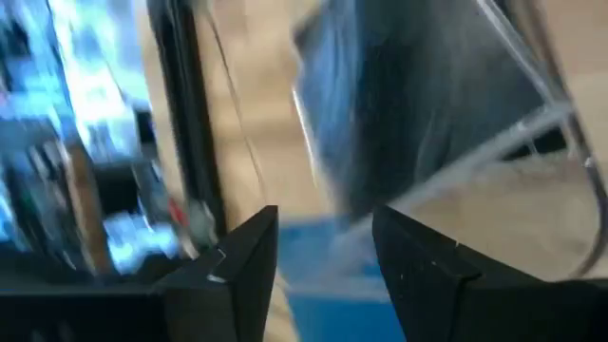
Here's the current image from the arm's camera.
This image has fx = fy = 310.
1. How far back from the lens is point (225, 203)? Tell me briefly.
Maybe 433 mm.
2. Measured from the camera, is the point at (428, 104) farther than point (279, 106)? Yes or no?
No.
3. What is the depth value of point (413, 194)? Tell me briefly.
234 mm from the camera.
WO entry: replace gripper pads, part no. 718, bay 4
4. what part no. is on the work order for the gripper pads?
The work order lists part no. 718.
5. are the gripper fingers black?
Yes, both fingers are black.
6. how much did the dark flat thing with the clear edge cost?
Can't tell its price from a photo.
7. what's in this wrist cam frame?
A blurry, tilted view of a dark flat panel-like object with a clear or pale edge on a light wood-coloured surface, with something blue below it, black gripper fingers at the bottom and clutter off to the left.
